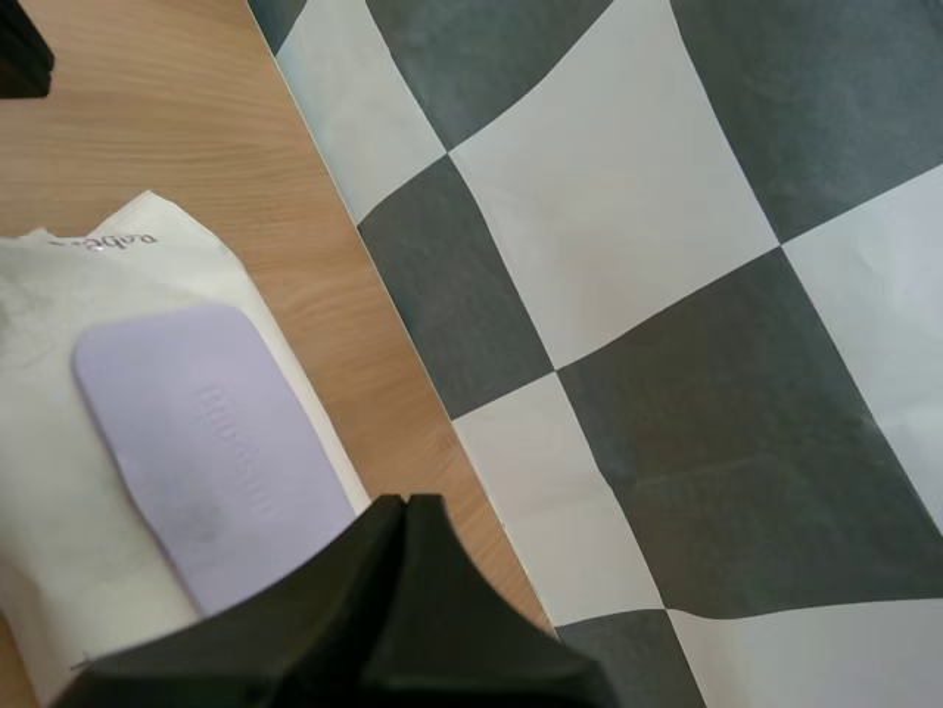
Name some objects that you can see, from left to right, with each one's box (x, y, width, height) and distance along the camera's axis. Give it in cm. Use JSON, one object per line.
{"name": "white paper wrapper", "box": [0, 193, 368, 511], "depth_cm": 16.0}
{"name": "purple soap bar", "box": [74, 305, 281, 309], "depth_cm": 19.1}
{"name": "black and white checkered sheet", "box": [252, 0, 691, 708], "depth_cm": 27.9}

